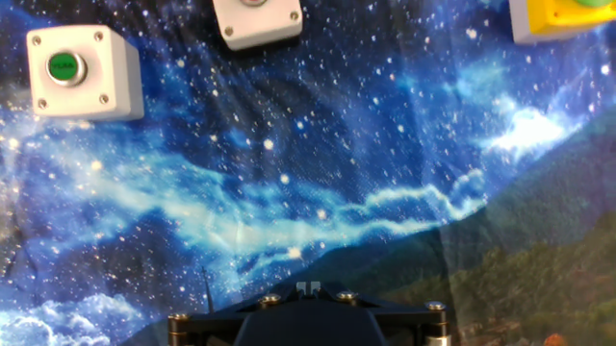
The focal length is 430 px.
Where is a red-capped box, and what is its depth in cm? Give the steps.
Position in the image: (257, 22)
Edge pixels: (218, 25), (302, 25)
Size in the image = 302 − 218 = 84 px
Real size ≈ 7.2 cm
Depth = focal length × real size / size in the image = 430 × 7.2 / 84 = 36.9 cm
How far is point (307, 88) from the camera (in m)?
0.441
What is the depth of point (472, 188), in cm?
44.8
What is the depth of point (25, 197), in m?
0.436
